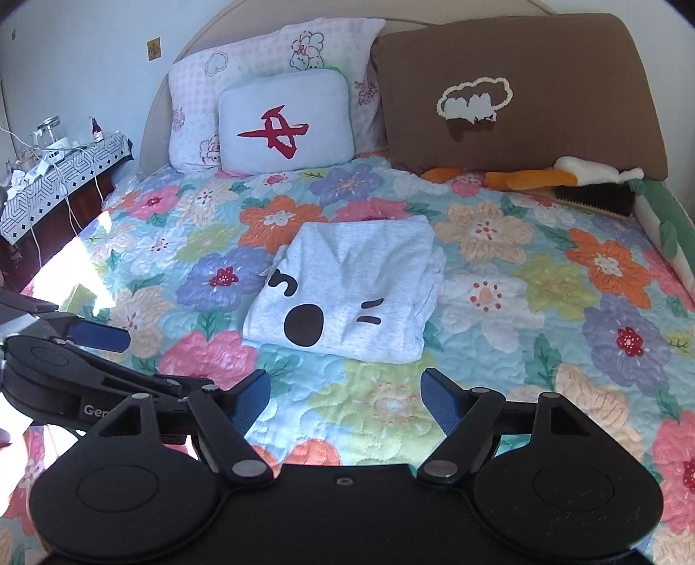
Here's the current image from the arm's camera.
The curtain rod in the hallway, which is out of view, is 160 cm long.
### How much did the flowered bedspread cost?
The photo doesn't show what the bedspread cost, so I can't tell.

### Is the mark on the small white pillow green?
No, the mark on the small white pillow is red.

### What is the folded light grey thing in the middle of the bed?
A folded piece of clothing

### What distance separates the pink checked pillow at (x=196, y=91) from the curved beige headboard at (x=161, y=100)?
270 mm.

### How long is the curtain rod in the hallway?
The curtain rod in the hallway is 160 cm long.

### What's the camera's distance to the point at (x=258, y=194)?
636 mm.

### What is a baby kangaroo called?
A joey

